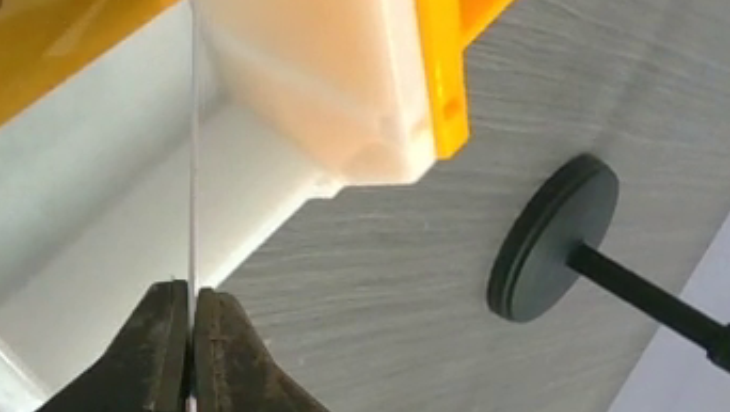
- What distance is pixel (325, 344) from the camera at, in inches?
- 17.2 inches
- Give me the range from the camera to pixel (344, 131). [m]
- 0.247 meters
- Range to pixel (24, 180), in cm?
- 24.2 centimeters
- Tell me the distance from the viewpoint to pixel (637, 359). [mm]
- 977 millimeters
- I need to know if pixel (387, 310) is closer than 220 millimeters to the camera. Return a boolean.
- false
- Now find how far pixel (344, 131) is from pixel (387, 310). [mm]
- 234 millimeters
